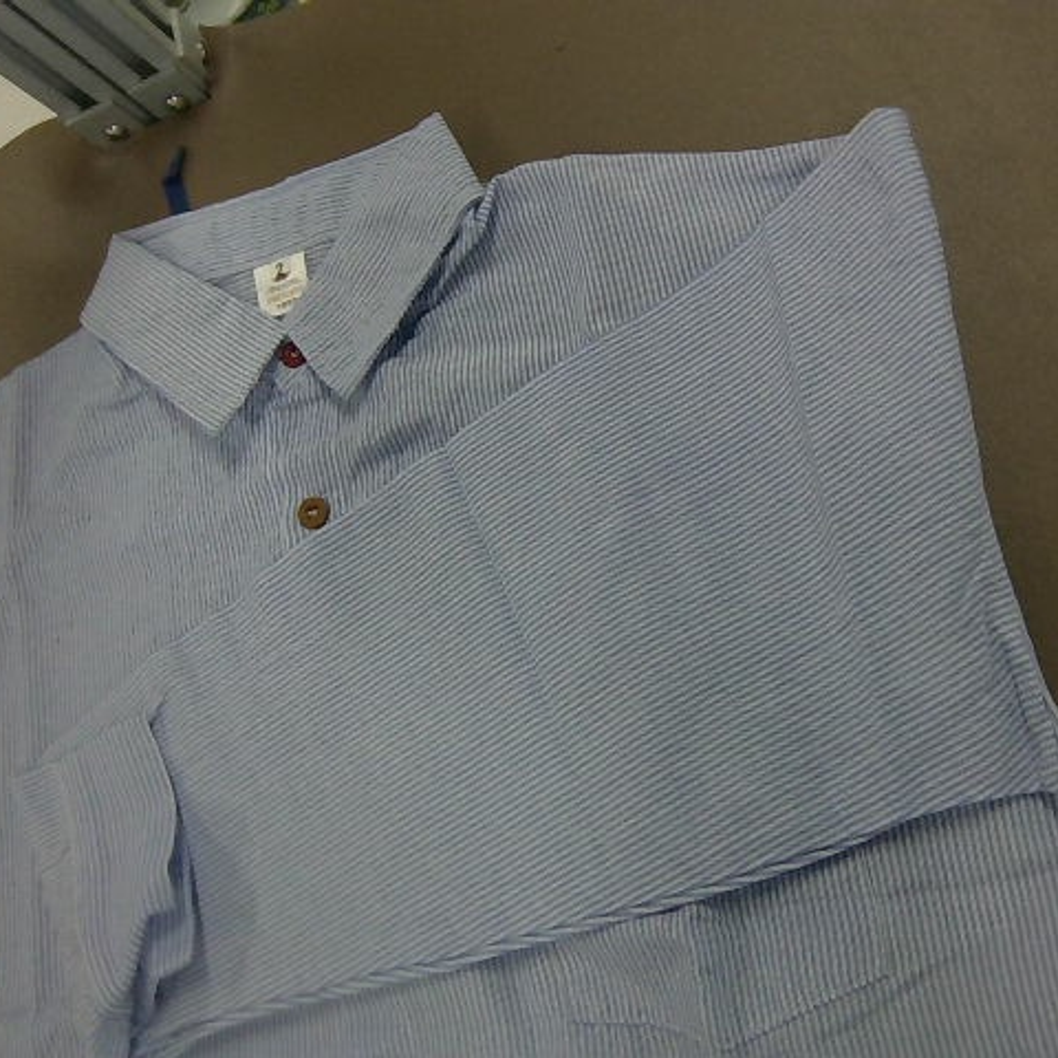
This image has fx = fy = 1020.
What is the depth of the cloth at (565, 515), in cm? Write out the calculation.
True size ≈ 28.8 cm
Edge pixels: (565, 159), (565, 946)
Size in pixels = 946 − 159 = 787 px
Distance from the camera = focal length × true size ÷ size in pixels = 1020 × 28.8 ÷ 787 = 37.3 cm
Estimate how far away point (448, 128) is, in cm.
41.7
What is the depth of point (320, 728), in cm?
38.1
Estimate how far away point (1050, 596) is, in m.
0.324
